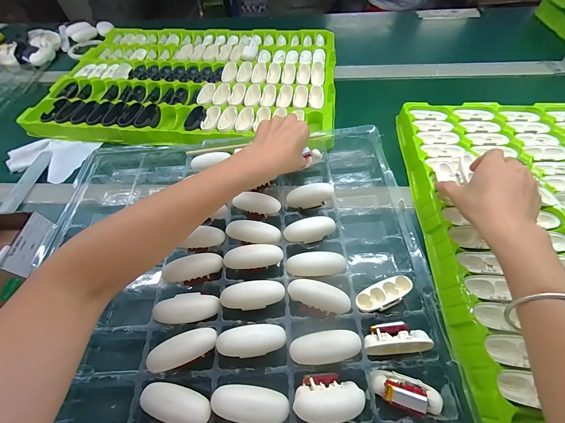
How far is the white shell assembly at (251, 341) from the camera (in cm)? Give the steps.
Edge pixels: (215, 346), (286, 336)
True size ~ 7.1 cm
Size in the image = sqrt((286 - 215)**2 + (346 - 336)**2) = 72 px
Focal length ~ 260 px
Distance = focal length * true size / size in the image = 260 * 7.1 / 72 = 25.6 cm
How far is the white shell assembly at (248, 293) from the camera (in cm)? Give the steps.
Edge pixels: (219, 299), (285, 291)
True size ~ 7.1 cm
Size in the image = sqrt((285 - 219)**2 + (299 - 291)**2) = 66 px
Distance = focal length * true size / size in the image = 260 * 7.1 / 66 = 28.0 cm
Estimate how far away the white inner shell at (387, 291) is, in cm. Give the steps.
Edge pixels: (357, 307), (411, 280)
True size ~ 6.6 cm
Size in the image = sqrt((411 - 357)**2 + (307 - 280)**2) = 60 px
Distance = focal length * true size / size in the image = 260 * 6.6 / 60 = 28.6 cm
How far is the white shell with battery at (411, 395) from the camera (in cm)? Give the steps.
Edge pixels: (369, 380), (443, 406)
True size ~ 7.0 cm
Size in the image = sqrt((443 - 369)**2 + (406 - 380)**2) = 78 px
Distance = focal length * true size / size in the image = 260 * 7.0 / 78 = 23.3 cm
